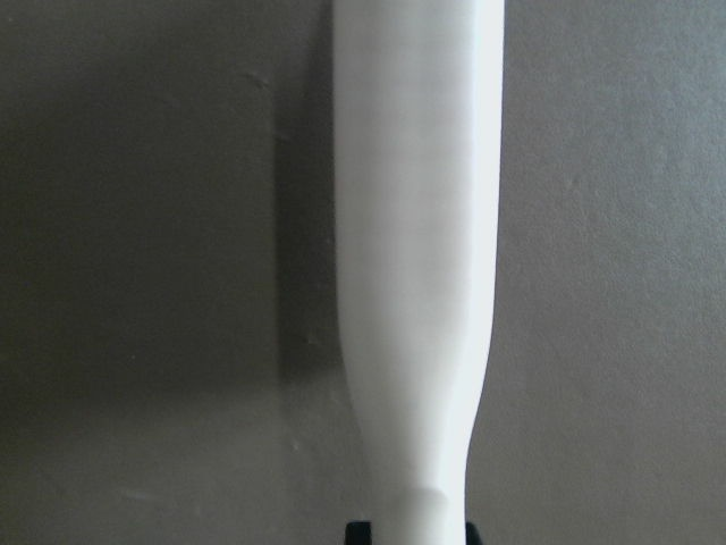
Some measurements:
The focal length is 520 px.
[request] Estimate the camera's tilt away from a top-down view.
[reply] About 6 deg.
